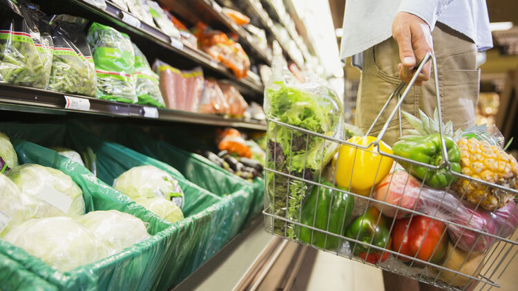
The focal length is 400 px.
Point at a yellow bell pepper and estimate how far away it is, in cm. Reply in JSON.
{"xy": [362, 164], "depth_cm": 64.8}
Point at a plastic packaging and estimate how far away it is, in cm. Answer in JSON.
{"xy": [294, 144], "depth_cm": 67.1}
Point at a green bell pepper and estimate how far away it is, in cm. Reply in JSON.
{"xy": [429, 157], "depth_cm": 62.0}
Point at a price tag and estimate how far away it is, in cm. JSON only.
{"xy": [55, 198], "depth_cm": 80.1}
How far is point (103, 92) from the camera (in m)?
1.025
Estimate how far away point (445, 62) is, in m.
0.963
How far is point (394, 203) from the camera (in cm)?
63.4
